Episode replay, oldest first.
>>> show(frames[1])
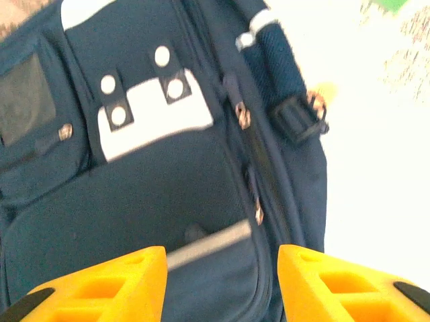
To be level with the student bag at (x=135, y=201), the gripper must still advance 10.7 cm.
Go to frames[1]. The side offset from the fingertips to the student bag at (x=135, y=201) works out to 6.9 cm to the left.
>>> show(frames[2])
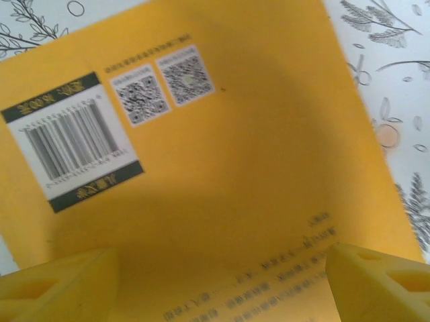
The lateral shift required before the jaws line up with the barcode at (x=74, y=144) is 5.1 cm to the left.
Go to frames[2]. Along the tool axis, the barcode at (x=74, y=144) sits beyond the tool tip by 1.3 cm.
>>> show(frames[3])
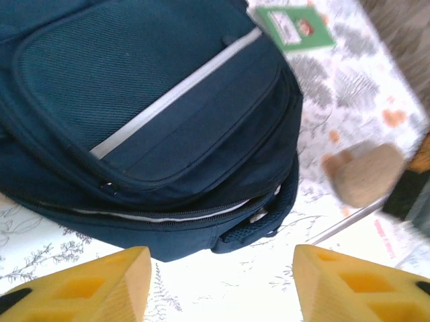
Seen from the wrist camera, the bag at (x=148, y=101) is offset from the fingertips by 6.2 cm to the left.
